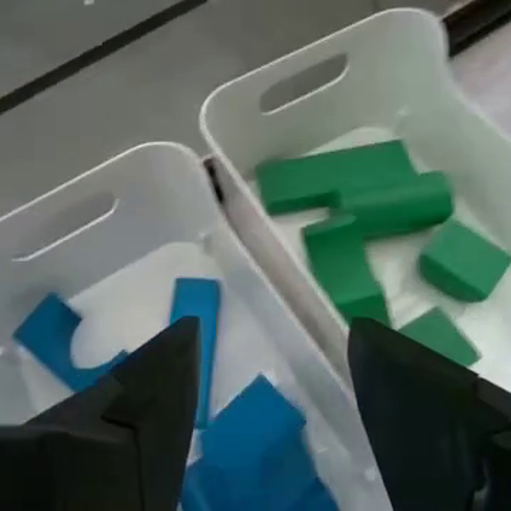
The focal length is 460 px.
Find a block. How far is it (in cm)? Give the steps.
Pixel: (463, 263)
Endpoints: (429, 242), (495, 286)
Size in the image = sqrt((495 - 429)^2 + (286 - 242)^2) = 79 px
Physical size ≈ 3.8 cm
Depth = focal length * physical size / size in the image = 460 * 3.8 / 79 = 22.1 cm
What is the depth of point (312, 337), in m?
0.214
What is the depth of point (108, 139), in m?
1.429
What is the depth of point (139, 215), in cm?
24.5
